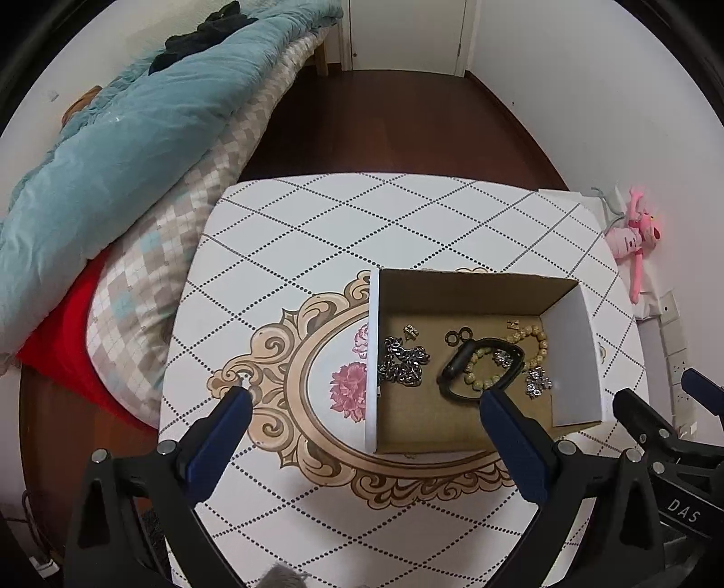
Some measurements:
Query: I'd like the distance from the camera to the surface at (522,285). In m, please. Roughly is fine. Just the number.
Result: 0.19
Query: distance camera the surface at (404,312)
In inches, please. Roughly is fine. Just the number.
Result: 9
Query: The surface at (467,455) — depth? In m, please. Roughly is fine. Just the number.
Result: 0.19
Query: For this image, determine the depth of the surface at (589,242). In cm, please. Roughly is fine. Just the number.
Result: 28
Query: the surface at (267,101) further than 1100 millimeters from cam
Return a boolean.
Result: False
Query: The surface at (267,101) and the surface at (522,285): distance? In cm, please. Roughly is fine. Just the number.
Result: 64
